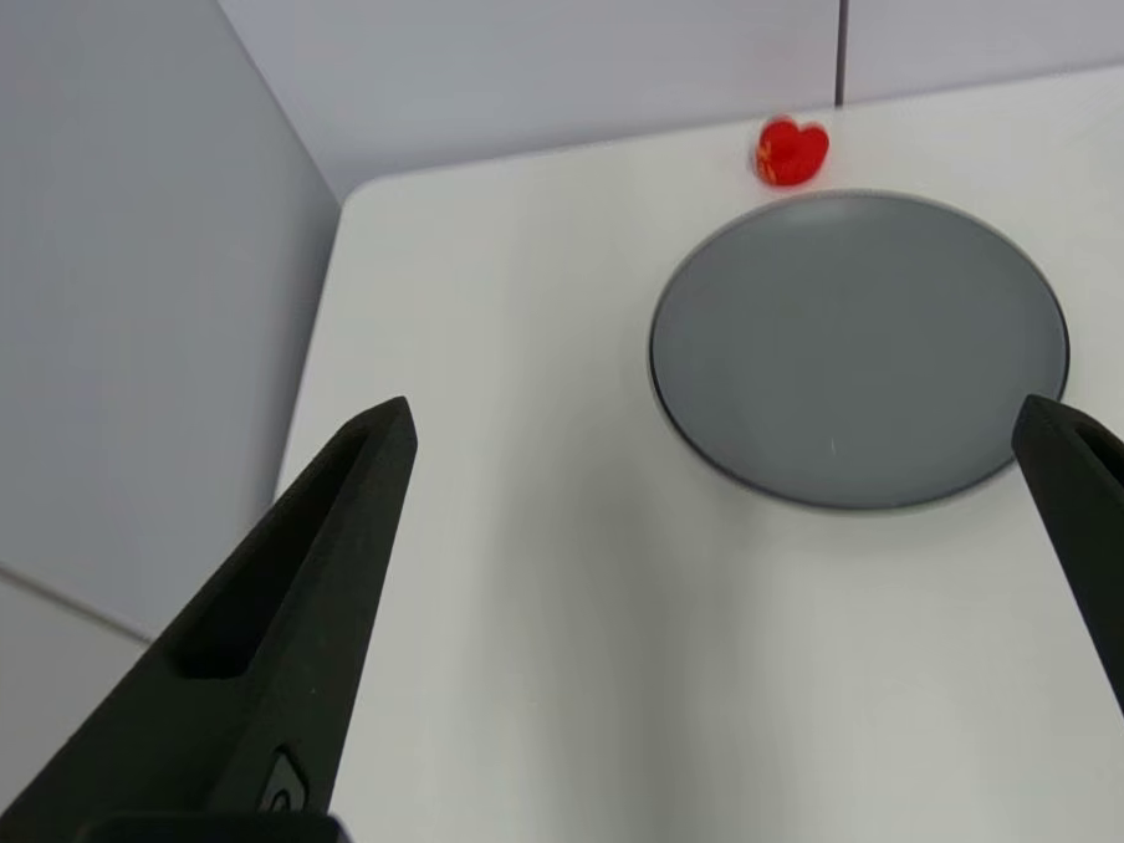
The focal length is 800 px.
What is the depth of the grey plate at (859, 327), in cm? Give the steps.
Real span ≈ 22.4 cm
Edges: (650, 350), (1068, 350)
Span in pixels = 1068 - 650 = 418 px
Distance from the camera = focal length · real span / span in pixels = 800 · 22.4 / 418 = 42.9 cm
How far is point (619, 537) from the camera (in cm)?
42.3
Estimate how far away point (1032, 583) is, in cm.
38.0
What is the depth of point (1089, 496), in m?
0.099
